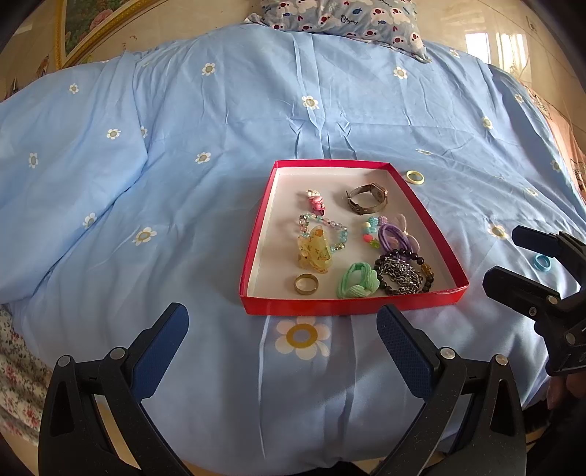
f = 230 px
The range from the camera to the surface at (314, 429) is 11.9 cm.
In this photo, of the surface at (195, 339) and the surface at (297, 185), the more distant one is the surface at (297, 185).
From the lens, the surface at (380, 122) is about 51.6 cm away.
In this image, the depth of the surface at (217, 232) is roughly 29.4 cm.
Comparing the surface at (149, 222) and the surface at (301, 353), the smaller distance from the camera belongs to the surface at (301, 353).
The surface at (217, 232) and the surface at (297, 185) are 15.4 cm apart.
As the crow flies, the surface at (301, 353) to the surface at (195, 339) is 10.0 cm.
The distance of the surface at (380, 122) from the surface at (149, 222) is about 61.2 cm.
